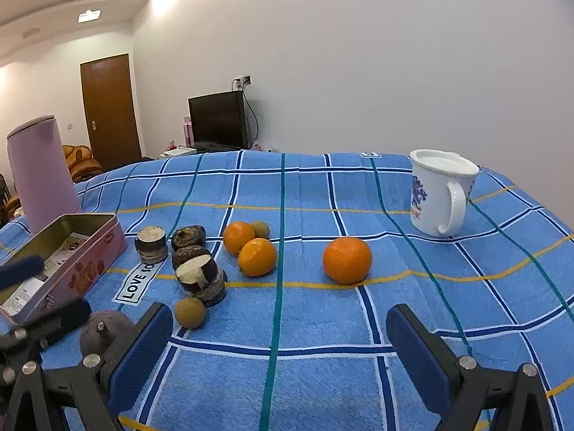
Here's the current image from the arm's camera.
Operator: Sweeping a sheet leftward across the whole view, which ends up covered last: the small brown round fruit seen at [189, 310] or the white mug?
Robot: the small brown round fruit
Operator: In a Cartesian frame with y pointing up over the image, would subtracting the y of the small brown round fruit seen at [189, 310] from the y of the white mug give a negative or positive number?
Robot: positive
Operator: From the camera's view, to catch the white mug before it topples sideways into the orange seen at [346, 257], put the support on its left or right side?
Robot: left
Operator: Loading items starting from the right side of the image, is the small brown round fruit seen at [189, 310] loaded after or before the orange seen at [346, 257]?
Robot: after
